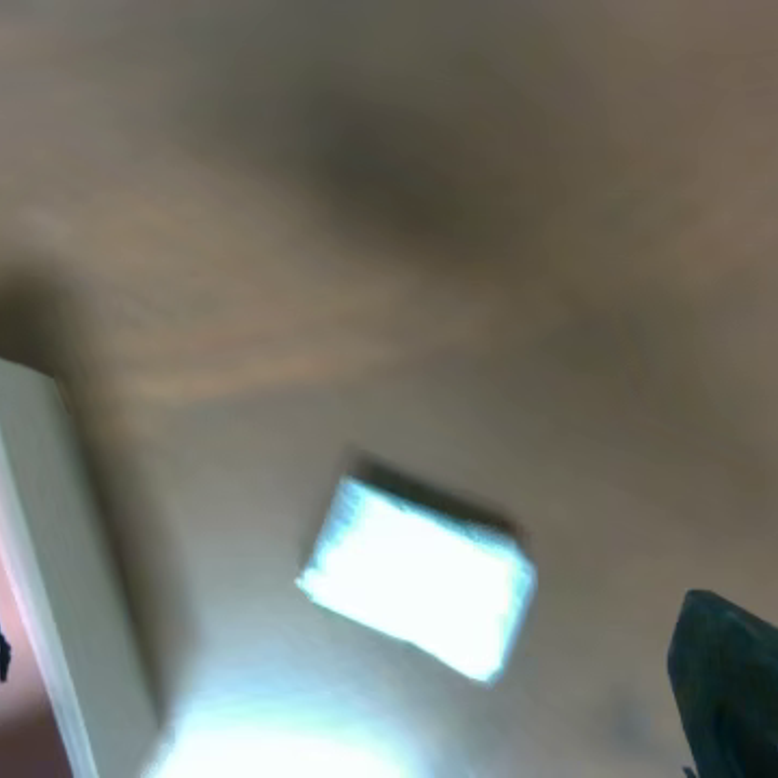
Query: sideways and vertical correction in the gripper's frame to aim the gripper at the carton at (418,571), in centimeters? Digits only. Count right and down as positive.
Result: 4.4, 15.0
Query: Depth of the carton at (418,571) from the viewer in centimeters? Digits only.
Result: 33.7
